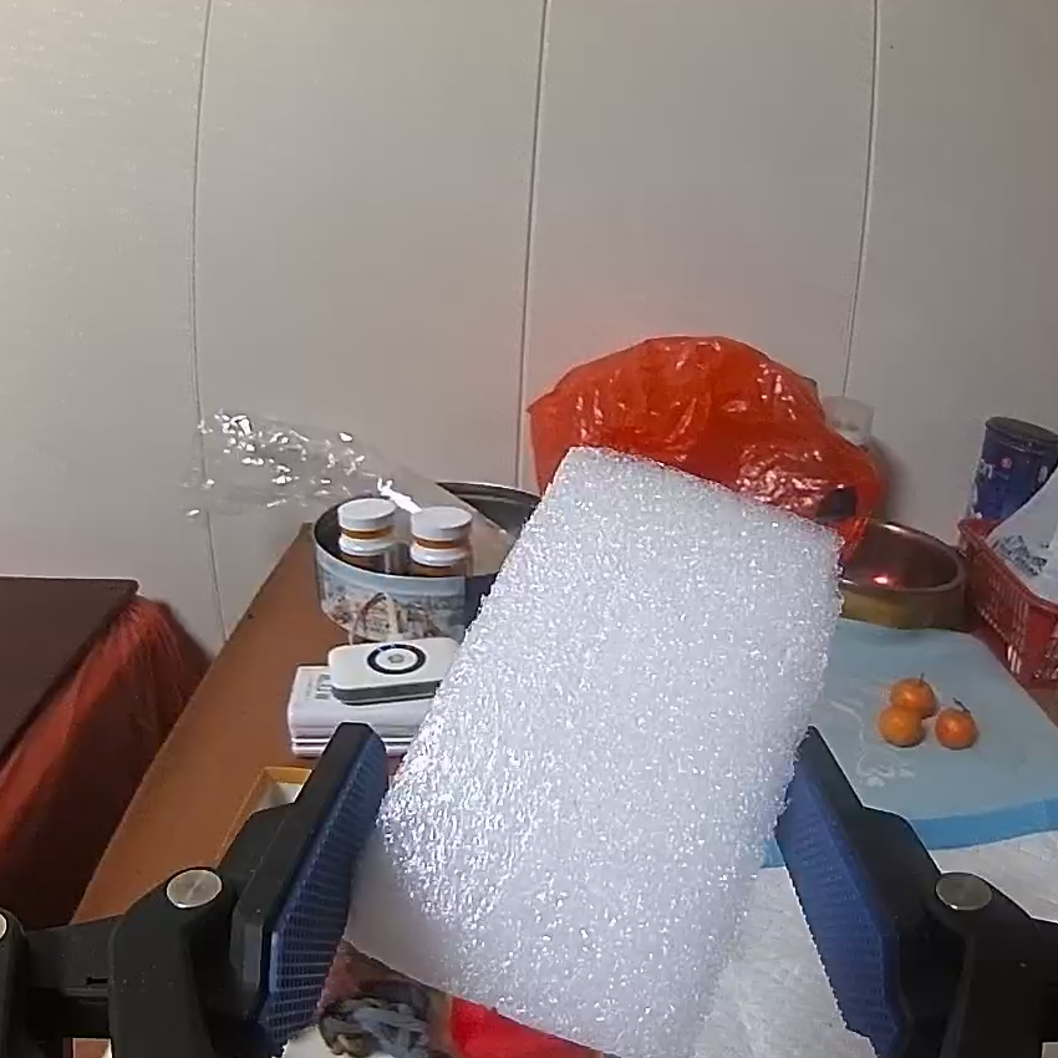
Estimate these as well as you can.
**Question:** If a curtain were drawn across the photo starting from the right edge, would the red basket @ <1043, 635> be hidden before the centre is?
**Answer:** Yes

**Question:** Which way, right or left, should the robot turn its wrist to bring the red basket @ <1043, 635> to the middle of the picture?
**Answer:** Right

